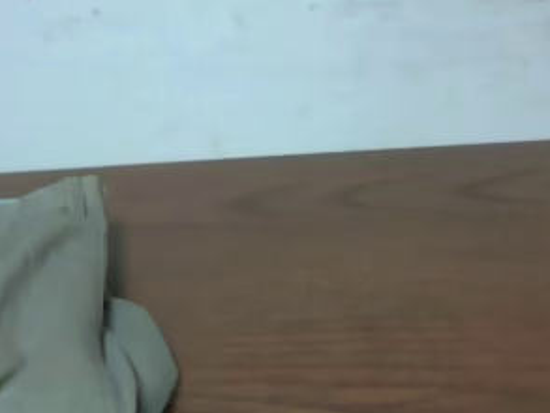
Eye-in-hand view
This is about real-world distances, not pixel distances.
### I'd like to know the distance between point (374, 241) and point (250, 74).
0.206 m

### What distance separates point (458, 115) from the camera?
Close to 0.582 m.

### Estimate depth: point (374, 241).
It's roughly 0.454 m from the lens.

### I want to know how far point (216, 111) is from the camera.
0.581 m from the camera.

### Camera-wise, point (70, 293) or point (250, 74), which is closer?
point (70, 293)

